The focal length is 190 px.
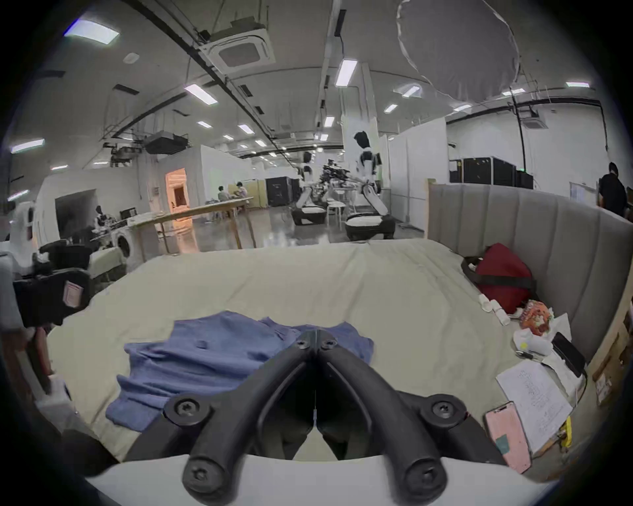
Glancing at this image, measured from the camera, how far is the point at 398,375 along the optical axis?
281mm

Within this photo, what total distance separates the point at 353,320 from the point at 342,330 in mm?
58

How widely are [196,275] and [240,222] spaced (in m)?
5.21

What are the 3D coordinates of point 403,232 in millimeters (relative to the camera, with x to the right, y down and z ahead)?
(1444, -352, 2890)

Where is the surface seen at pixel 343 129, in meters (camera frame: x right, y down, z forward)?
(0.855, -3.936, 5.105)

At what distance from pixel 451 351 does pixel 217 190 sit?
8.19 metres

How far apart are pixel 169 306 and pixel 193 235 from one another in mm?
5074

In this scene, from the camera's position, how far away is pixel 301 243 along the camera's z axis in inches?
111.02

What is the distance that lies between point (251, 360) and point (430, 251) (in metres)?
0.89

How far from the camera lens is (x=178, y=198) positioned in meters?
6.22

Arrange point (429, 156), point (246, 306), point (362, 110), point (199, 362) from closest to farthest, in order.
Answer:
point (199, 362) < point (246, 306) < point (429, 156) < point (362, 110)

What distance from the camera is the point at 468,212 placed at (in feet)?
2.08

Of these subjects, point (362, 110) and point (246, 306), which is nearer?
point (246, 306)

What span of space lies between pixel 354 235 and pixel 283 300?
2.07m

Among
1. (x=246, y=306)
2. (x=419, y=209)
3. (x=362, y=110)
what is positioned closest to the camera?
(x=246, y=306)

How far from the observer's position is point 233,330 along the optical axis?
41.3cm

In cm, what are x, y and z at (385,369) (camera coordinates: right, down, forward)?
(13.3, 22.4, 30.1)

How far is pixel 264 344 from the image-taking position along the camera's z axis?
377mm

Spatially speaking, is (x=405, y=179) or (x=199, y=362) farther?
(x=405, y=179)

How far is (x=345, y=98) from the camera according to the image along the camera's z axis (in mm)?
4600

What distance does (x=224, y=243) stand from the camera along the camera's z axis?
11.001 feet

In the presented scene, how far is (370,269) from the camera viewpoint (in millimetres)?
724

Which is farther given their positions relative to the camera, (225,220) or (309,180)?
(225,220)
